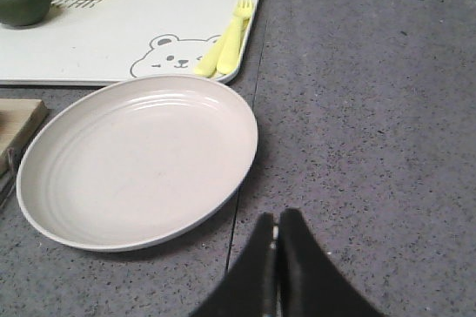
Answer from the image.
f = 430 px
**Question:** What is the lateral distance, with direction, from the gripper tips to the plate at (x=134, y=165)? Use a full sentence.
**Answer:** The left/right displacement of the plate at (x=134, y=165) relative to the tool tip is 13.2 centimeters to the left.

**Question:** How far does the hand have to reach forward to get level with the plate at (x=134, y=165)? Use a full sentence.
**Answer:** The remaining forward travel before the fingers are even with the plate at (x=134, y=165) is 25.0 centimeters.

